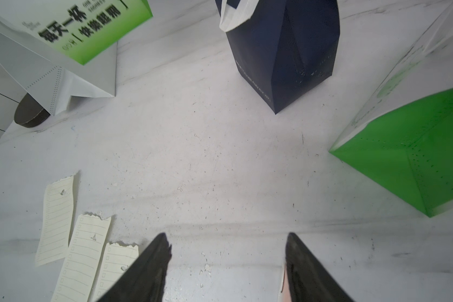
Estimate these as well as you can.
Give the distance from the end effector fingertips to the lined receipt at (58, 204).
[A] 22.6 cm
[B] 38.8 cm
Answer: B
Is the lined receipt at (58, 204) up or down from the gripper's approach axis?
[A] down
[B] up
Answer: A
